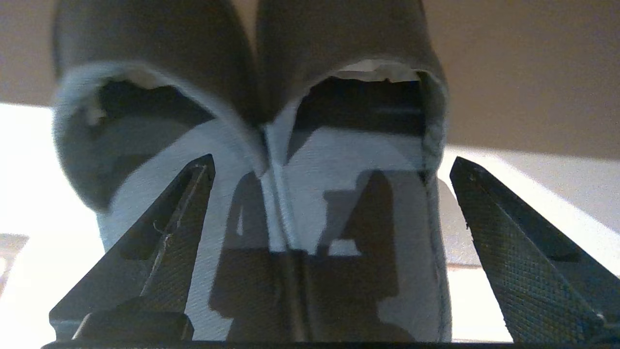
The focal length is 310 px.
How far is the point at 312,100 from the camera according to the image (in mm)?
173

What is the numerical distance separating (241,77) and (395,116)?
9.0cm

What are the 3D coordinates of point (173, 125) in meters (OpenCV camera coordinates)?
(-0.076, -0.027, 0.171)

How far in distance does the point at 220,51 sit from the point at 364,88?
8.1 centimetres

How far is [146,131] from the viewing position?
16.9 centimetres

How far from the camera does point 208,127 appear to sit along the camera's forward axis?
0.172 m

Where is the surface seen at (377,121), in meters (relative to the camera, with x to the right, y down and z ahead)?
(0.037, -0.030, 0.174)

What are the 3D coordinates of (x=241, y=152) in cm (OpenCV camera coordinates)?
(-3.8, -1.2, 16.9)

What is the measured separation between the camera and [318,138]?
0.172 meters

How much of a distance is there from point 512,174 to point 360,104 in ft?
0.294

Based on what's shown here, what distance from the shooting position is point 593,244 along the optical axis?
0.168m

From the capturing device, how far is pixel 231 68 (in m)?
0.169

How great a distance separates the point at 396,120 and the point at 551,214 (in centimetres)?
9.6

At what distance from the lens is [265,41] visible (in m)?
0.180

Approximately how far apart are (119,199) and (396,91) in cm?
16.1

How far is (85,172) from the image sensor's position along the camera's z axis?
0.151 metres

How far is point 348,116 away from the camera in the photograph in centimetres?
17.4

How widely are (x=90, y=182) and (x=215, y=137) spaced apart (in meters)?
0.064
